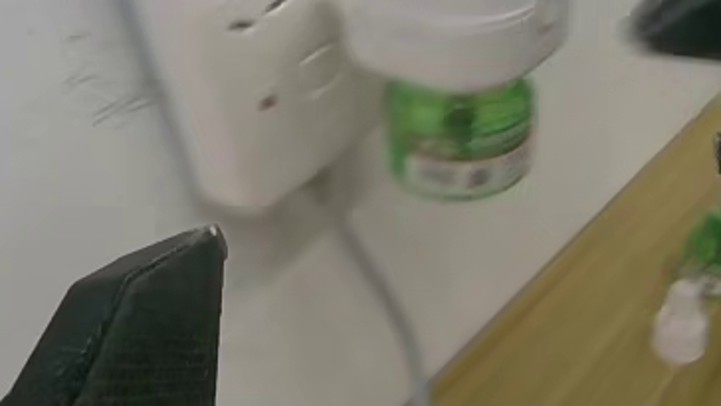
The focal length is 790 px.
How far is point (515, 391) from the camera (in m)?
0.394
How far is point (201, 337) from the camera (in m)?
0.093
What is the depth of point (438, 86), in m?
0.194
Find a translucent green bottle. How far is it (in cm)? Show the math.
Position in the image: (458, 145)
Edge pixels: (389, 141), (532, 139)
Size in pixels = sqrt((532 - 389)**2 + (141 - 139)**2) = 143 px
Actual size ~ 4.0 cm
Distance from the camera = focal length * actual size / size in pixels = 790 * 4.0 / 143 = 22.1 cm
